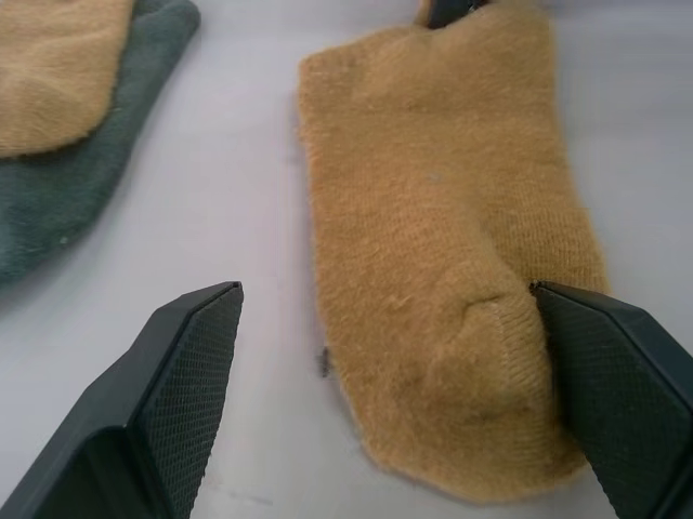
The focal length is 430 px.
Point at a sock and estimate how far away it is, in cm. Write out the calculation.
Position in the image: (455, 217)
Opposite edges: (316, 283), (589, 224)
Apparent size = √((589 − 316)² + (283 − 224)²) = 279 px
Actual size ≈ 7.2 cm
Distance = focal length × actual size / apparent size = 430 × 7.2 / 279 = 11.1 cm
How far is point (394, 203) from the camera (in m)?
0.114
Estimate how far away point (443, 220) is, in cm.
10.6
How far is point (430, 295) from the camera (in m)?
0.093
